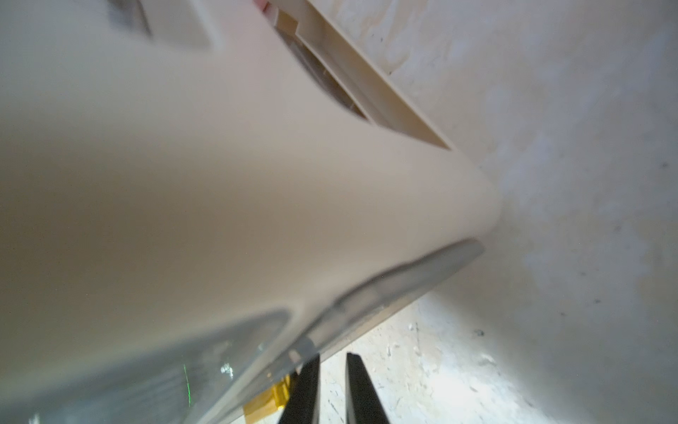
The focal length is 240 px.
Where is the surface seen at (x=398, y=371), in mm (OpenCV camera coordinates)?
(33, 71, 122)

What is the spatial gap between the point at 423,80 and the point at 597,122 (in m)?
0.06

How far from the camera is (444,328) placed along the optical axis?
0.337 feet

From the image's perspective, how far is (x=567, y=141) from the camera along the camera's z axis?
7.1cm

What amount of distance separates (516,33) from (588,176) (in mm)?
48

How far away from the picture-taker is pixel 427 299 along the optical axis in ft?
0.35

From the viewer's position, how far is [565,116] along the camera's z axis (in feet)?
0.23

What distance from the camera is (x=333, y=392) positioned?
0.535ft

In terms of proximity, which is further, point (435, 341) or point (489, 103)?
point (435, 341)

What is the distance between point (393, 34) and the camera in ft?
0.35

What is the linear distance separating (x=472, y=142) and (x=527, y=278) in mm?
48

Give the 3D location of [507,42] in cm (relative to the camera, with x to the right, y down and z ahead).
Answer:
(5.8, -5.6, 7.9)

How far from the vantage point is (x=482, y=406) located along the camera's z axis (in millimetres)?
94

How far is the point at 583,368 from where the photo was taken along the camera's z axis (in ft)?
0.24

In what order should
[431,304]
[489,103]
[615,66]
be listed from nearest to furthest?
1. [615,66]
2. [489,103]
3. [431,304]

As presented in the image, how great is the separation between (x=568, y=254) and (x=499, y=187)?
27 mm

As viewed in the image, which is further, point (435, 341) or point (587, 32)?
point (435, 341)

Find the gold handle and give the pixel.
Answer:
[271, 402]
